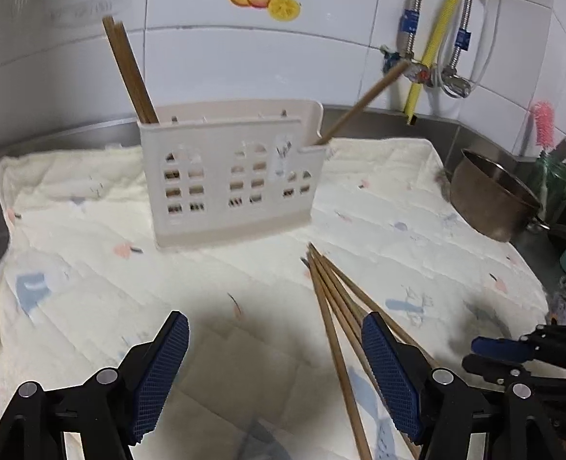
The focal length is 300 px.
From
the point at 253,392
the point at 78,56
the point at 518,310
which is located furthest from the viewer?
the point at 518,310

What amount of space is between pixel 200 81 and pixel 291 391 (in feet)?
1.178

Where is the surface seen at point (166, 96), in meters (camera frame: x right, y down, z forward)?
(-0.145, -0.169, 0.329)

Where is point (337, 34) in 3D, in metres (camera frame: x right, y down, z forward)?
(0.082, -0.287, 0.364)

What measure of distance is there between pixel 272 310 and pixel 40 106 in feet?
1.200

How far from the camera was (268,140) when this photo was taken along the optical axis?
26.4cm

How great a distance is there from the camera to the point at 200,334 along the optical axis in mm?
234

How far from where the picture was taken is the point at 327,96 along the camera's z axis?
1.408ft

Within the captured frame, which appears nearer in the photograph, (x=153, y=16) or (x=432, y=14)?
(x=153, y=16)

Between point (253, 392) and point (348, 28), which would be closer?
point (253, 392)

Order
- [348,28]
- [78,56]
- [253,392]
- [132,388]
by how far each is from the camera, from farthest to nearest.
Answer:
[348,28]
[78,56]
[253,392]
[132,388]

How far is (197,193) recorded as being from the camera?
27.2 cm

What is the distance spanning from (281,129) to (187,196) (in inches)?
4.25

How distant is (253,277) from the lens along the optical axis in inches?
11.54

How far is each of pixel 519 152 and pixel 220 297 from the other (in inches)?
26.02

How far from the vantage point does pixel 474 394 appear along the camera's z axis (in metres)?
0.061

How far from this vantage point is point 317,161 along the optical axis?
317mm

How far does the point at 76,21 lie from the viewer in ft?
0.694

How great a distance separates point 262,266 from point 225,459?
19.3 cm

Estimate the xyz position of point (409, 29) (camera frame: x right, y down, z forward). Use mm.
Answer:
(201, -316, 360)

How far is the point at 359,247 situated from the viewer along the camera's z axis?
1.151ft

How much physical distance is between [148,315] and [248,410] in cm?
12.0

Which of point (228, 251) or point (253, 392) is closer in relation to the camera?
point (253, 392)
